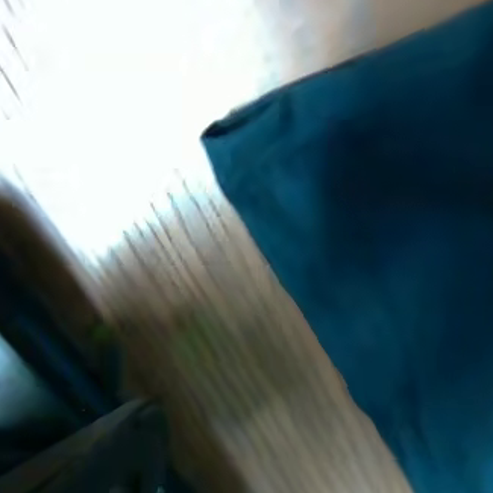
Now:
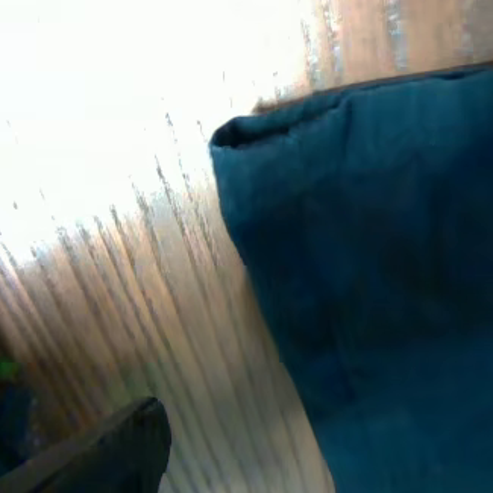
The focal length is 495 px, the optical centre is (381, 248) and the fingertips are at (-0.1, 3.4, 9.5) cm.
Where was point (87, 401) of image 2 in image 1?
[159, 350]
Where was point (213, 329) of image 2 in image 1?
[233, 277]
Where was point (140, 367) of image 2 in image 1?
[189, 317]
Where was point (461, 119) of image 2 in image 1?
[364, 92]
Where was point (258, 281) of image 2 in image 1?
[253, 232]
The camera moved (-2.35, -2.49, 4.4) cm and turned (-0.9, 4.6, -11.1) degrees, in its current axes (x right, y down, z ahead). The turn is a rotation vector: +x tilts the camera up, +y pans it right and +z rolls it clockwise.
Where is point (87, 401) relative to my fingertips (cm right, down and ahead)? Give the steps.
Match in image 1: (159, 350)
Lens distortion: small
With the camera's turn undone = (159, 350) rotated by (0.9, -4.6, 11.1) degrees = (95, 296)
Shift in y = 296 - 401 = -105 px
Pixels from centre = 296 - 248 = 48 px
Depth = (focal length × move down - pixels from centre × move ahead) / shift = (495 × (-2.49) - 48 × 4.4) / (-105) = (-1232.55 - 211.2) / (-105) = -1443.75 / (-105) = 13.8 cm
Right of the camera = (x - centre x) × depth / focal length = (87 - 381) × 13.8 / 495 = -8.2 cm
Down from the camera = (y - centre y) × depth / focal length = (401 - 248) × 13.8 / 495 = 4.3 cm
From the fingertips = (right, down, depth) - fingertips = (-8.2, 4.3, 13.8) - (-0.1, 3.4, 9.5) = (-8.1, 0.9, 4.3) cm
Between the fingers? no
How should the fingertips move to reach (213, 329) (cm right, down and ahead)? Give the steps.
Match in image 1: (233, 277)
Lens distortion: small
With the camera's turn undone = (233, 277) rotated by (0.9, -4.6, 11.1) degrees = (187, 236)
Shift in y = 236 - 329 = -93 px
Pixels from centre = 236 - 248 = -12 px
Depth = (focal length × move down - pixels from centre × move ahead) / shift = (495 × (-2.49) - (-12) × 4.4) / (-93) = (-1232.55 - (-52.8)) / (-93) = -1179.75 / (-93) = 12.7 cm
Right of the camera = (x - centre x) × depth / focal length = (213 - 381) × 12.7 / 495 = -4.3 cm
Down from the camera = (y - centre y) × depth / focal length = (329 - 248) × 12.7 / 495 = 2.1 cm
From the fingertips = (right, down, depth) - fingertips = (-4.3, 2.1, 12.7) - (-0.1, 3.4, 9.5) = (-4.2, -1.3, 3.2) cm
Between the fingers? no
